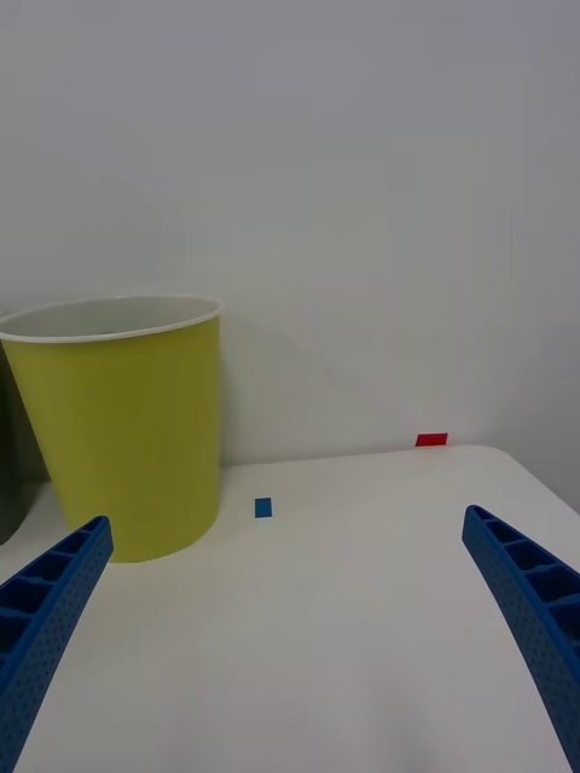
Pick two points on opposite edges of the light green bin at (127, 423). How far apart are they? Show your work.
Real size ≈ 17.0 cm
Edges: (33, 429), (219, 429)
Apparent size = 219 - 33 = 186 px
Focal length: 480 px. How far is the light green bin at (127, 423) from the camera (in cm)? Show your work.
Distance = focal length · real size / apparent size = 480 · 17.0 / 186 = 43.9 cm
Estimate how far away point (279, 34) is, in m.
0.464
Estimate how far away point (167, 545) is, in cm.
46.5
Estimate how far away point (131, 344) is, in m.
0.370
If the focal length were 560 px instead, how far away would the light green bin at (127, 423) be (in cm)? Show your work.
Distance = focal length · real size / apparent size = 560 · 17.0 / 186 = 51.2 cm
